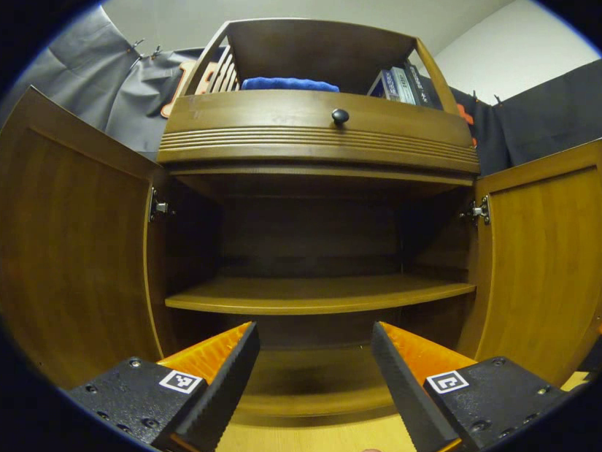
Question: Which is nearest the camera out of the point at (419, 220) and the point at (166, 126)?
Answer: The point at (166, 126).

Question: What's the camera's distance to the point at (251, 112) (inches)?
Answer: Approx. 11.6 inches.

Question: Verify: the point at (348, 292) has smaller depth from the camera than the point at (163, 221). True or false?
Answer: False.

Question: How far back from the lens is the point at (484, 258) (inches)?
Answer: Approx. 11.4 inches.

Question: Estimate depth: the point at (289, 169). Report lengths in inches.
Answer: Approx. 11.7 inches.

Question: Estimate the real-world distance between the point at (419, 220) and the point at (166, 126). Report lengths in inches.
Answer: Approx. 22.8 inches.

